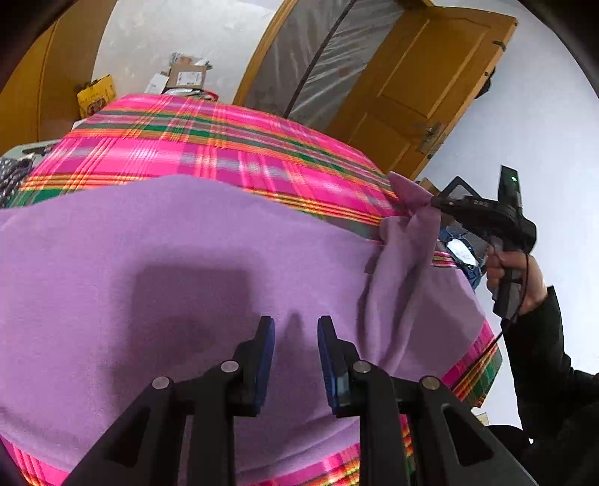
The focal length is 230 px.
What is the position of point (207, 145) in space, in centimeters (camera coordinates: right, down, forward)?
(-13.2, -17.2, 28.8)

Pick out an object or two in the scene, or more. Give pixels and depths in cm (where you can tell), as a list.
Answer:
- wooden door (431, 75)
- purple fleece cloth (187, 243): 15.1 cm
- yellow carton (96, 95)

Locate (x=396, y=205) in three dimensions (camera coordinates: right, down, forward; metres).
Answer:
(0.224, -0.127, 0.472)

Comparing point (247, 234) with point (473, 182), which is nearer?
point (247, 234)

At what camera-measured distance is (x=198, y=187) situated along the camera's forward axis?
17.3 centimetres

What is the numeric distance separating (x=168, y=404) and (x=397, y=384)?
7.8 centimetres

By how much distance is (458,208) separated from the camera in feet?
0.898

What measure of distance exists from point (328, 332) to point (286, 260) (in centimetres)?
9.7

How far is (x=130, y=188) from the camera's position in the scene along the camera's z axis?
0.139 meters

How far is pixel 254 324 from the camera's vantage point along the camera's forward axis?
0.467 ft

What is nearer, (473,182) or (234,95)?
(473,182)

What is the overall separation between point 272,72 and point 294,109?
0.367 meters

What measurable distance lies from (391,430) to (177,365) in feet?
0.360

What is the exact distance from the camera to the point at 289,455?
91 mm

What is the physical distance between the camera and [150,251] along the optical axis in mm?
132

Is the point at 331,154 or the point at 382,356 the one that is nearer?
the point at 382,356

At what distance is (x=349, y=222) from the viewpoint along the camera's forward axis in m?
0.311

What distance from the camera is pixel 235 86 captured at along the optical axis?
100.0 centimetres
